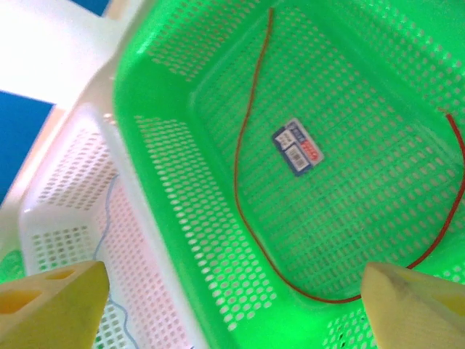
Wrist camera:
1. Measure the width of the label from the image. Reply in plain English.
About 3.4 cm, judging by the image.
2. Distance of the white perforated plastic basket at (78,189) relative to the label at (293,141)? Reply in plain English.
Approximately 34.8 cm.
3. Please tell me how long the label is. Reply in plain English.
5.3 cm end to end.
